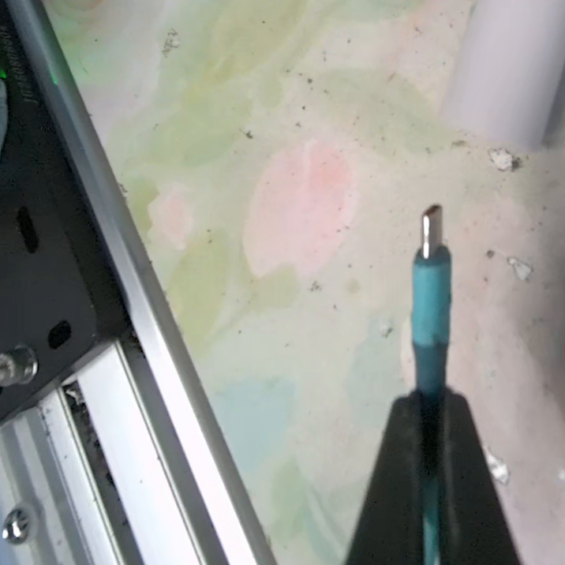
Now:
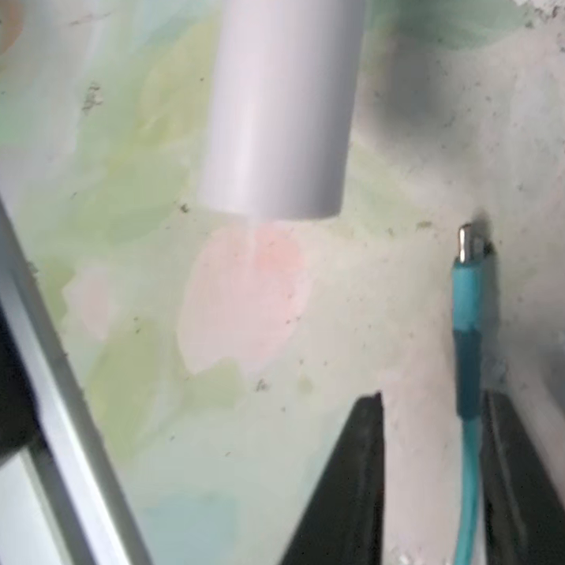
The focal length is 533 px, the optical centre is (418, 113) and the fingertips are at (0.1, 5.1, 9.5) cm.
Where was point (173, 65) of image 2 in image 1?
[238, 11]
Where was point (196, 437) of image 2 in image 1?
[260, 331]
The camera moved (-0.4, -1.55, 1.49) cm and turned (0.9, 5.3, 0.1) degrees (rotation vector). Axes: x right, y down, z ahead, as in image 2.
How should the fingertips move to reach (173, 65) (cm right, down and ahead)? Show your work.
Same point in image 1: (238, 11)
Lens distortion: small, but non-square pixels can throw off triangulation
Depth by eye ≈ 15.3 cm
Right of the camera = (x − centre x) × depth ÷ focal length = (173 − 418) × 15.3 ÷ 533 = -7.0 cm
Down from the camera = (y − centre y) × depth ÷ focal length = (65 − 113) × 15.3 ÷ 533 = -1.4 cm
From the fingertips = (right, down, depth) − fingertips = (-7.0, -1.4, 15.3) − (0.1, 5.1, 9.5) = (-7.1, -6.5, 5.8) cm
Between the fingers? no
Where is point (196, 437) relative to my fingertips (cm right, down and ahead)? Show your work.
Same point in image 1: (260, 331)
Lens distortion: small
With the camera's turn undone = (260, 331) rotated by (-0.9, -5.3, -0.1) degrees = (204, 349)
Shift in y = 349 − 437 = -88 px
Pixels from centre = 349 − 113 = 236 px
Depth = (focal length × move down − pixels from centre × move ahead) ÷ shift = (533 × (-1.55) − 236 × 1.49) ÷ (-88) = (-826.15 − 351.64) ÷ (-88) = -1177.79 ÷ (-88) = 13.4 cm
Right of the camera ≈ -5.6 cm
Down from the camera ≈ 7.6 cm
From the fingertips = (right, down, depth) − fingertips = (-5.6, 7.6, 13.4) − (0.1, 5.1, 9.5) = (-5.7, 2.5, 3.9) cm
Between the fingers? no
